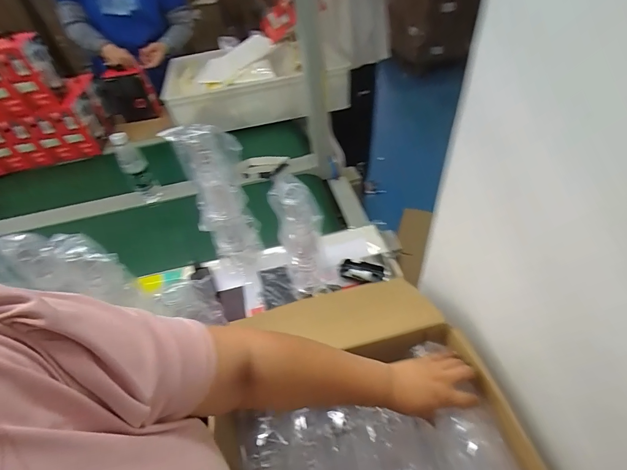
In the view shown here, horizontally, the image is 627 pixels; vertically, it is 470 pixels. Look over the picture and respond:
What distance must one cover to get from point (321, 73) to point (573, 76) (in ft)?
3.207

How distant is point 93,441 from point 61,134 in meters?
1.414

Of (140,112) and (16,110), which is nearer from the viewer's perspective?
(16,110)

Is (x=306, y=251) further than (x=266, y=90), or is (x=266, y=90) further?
(x=266, y=90)

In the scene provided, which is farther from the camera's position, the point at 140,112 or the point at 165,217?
the point at 140,112

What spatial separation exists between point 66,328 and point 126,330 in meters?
0.060

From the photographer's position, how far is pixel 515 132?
0.452 meters

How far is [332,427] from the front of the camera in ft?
1.759

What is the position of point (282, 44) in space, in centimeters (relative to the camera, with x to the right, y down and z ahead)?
(-13.3, -80.2, 142.8)

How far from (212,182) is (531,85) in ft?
1.664

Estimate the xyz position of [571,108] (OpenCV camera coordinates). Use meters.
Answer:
(0.323, -0.158, 0.423)

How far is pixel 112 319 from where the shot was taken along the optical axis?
0.267 meters

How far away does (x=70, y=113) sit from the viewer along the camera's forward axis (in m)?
1.241

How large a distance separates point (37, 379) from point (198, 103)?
124.7 centimetres

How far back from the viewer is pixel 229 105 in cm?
128.0

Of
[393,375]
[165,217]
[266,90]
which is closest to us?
[393,375]

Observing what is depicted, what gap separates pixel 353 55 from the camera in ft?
4.581

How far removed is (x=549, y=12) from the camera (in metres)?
0.345

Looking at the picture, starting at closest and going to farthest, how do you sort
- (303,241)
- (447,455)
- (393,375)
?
1. (393,375)
2. (447,455)
3. (303,241)

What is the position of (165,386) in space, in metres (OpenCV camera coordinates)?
(-0.119, 0.121, 0.271)

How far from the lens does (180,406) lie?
0.979 ft

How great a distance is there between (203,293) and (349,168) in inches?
35.77

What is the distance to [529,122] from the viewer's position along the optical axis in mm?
440
